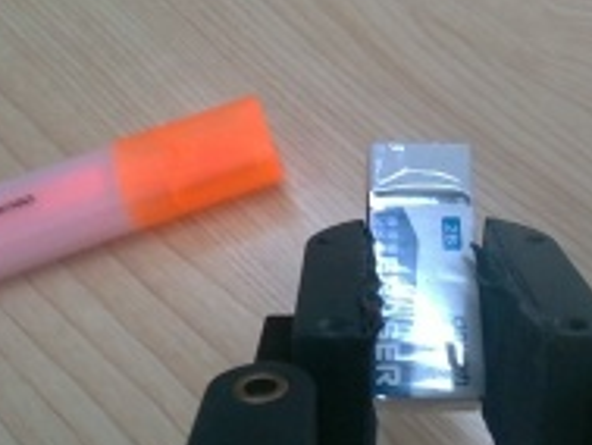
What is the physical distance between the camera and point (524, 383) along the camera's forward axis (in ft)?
0.24

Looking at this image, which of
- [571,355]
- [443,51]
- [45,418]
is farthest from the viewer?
[443,51]

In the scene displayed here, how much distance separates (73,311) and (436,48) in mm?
124

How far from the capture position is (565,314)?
0.232ft

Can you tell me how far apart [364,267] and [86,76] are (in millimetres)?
158

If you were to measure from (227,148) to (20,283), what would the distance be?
0.212ft

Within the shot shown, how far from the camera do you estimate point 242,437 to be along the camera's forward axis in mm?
61

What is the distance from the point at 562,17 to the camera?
197 mm

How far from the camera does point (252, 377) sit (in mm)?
70

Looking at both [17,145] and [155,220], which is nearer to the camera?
[155,220]

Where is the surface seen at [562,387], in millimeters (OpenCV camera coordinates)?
(28, 17, 69)

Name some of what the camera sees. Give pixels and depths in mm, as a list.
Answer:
- eraser (421,183): 95 mm

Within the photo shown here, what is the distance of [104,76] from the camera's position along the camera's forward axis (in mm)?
215

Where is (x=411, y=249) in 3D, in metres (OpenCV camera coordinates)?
(0.016, 0.004, 0.092)

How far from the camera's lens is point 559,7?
19.9cm

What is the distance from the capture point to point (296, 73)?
203 millimetres

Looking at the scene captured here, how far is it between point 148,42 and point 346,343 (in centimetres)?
17.1

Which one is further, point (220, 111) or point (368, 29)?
point (368, 29)
